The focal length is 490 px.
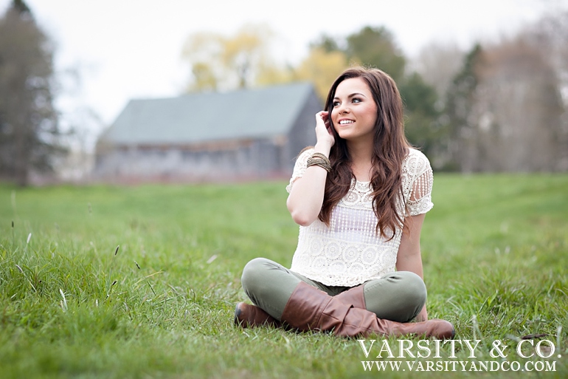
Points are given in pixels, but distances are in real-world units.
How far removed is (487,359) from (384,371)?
61 cm

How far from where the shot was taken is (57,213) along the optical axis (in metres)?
12.9

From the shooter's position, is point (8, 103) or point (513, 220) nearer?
point (513, 220)

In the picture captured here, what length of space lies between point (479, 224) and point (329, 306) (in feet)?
27.8

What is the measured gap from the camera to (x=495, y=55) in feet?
113

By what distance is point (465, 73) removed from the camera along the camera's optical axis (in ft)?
112

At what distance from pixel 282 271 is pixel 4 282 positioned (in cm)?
147

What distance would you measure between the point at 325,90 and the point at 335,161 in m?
33.8

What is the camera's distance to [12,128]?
24125mm

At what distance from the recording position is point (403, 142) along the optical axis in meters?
3.12

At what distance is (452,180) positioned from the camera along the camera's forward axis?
19.6 meters

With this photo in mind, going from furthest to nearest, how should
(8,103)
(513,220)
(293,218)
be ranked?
1. (8,103)
2. (513,220)
3. (293,218)

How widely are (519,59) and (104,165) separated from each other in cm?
2809

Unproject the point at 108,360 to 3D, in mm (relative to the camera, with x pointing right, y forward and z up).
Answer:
(-663, 1867, -645)

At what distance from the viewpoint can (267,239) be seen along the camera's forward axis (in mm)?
7492

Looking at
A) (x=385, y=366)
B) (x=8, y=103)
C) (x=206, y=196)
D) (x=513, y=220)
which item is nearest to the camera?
(x=385, y=366)

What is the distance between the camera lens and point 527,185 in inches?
634

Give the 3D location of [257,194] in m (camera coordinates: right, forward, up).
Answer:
(-0.96, 18.05, -0.19)

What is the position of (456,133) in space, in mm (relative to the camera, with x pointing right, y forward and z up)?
(12275, 35156, 3995)

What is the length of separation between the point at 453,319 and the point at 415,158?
1008 millimetres

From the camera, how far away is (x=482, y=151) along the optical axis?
36.2 metres

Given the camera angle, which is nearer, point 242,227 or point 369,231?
point 369,231

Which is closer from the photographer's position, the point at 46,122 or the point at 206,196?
the point at 206,196
